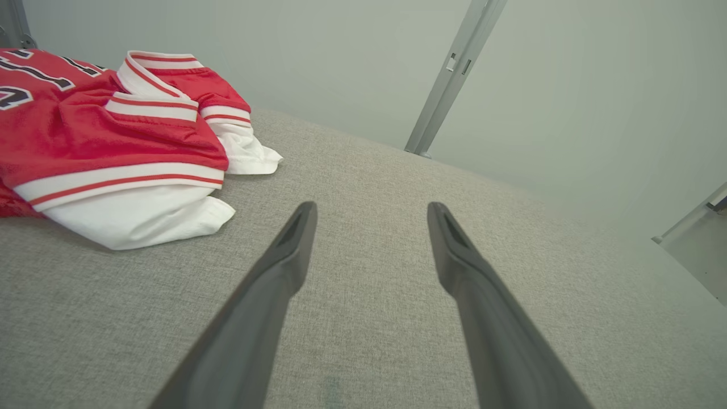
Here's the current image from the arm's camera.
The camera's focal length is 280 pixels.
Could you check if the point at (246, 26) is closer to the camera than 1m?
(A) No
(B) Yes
B
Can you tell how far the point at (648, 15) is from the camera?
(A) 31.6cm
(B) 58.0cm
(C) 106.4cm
B
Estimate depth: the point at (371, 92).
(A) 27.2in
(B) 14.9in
A
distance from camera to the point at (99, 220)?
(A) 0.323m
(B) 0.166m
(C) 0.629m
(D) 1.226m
B
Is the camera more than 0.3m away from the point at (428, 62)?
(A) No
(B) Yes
B
